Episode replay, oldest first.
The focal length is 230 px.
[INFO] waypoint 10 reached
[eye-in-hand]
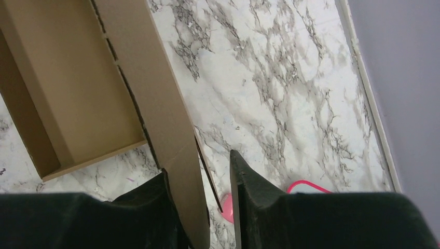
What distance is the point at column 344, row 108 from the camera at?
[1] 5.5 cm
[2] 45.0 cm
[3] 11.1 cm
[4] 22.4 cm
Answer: 2
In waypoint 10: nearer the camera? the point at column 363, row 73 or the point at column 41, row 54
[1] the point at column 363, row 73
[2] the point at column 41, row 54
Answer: 2
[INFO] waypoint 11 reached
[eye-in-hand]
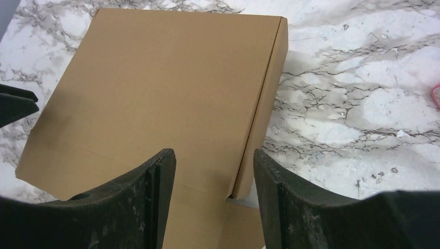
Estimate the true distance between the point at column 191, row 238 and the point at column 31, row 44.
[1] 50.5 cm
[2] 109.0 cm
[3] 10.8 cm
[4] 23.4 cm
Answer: 1
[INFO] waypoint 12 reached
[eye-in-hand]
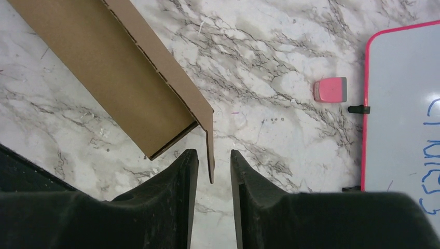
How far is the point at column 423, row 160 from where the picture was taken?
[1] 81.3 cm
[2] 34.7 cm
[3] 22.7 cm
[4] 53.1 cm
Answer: 2
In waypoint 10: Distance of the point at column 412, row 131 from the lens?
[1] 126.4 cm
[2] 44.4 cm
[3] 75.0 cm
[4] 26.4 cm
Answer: 2
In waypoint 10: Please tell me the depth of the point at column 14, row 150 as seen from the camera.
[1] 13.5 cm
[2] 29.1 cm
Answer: 2
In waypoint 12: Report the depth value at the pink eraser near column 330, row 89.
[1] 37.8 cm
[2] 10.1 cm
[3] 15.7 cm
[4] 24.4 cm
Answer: 1
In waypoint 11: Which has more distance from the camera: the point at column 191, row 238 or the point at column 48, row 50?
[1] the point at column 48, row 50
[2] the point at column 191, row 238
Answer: 1
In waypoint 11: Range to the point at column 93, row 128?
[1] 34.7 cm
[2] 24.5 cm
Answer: 2
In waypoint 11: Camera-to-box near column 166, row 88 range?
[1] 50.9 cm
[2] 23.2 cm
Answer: 2
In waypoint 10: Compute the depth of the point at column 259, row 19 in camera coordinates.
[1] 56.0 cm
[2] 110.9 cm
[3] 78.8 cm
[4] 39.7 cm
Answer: 4
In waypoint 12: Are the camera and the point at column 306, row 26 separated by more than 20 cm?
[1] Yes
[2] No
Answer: 1
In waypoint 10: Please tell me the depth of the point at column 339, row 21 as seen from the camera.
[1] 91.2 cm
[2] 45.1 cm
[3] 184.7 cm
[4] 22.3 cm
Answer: 2
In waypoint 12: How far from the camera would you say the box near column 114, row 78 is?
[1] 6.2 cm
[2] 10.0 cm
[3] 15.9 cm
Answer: 3
